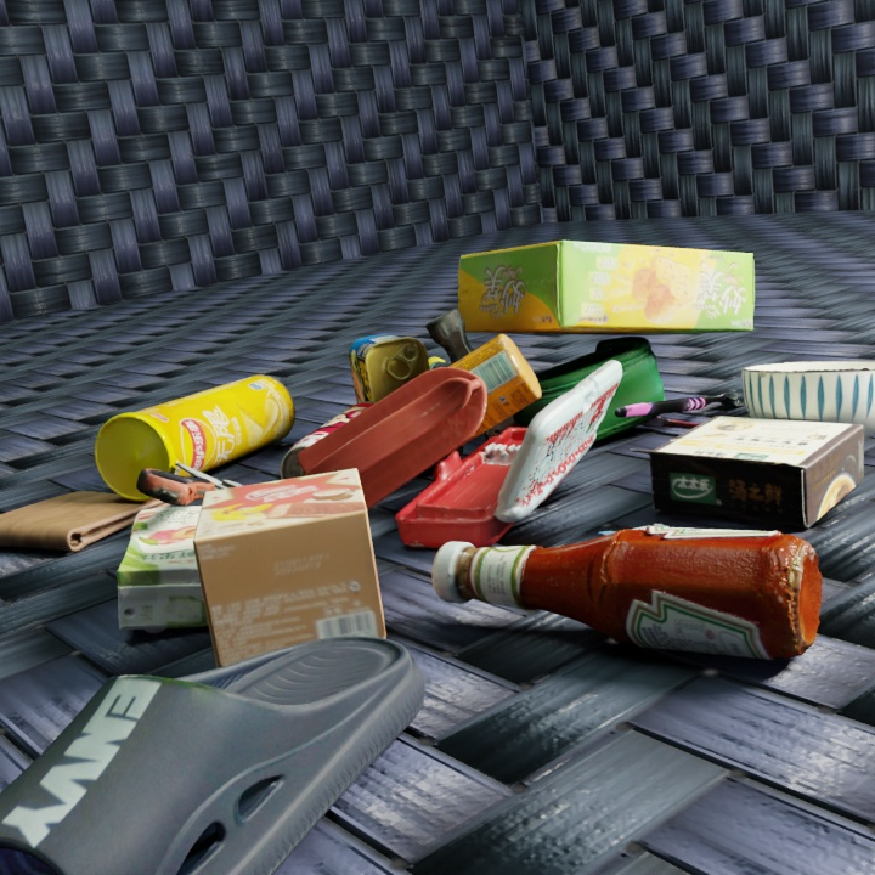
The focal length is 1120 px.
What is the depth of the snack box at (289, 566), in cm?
63.5
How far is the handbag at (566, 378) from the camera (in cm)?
96.8
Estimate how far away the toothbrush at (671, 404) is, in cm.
95.8
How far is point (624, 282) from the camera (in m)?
0.925
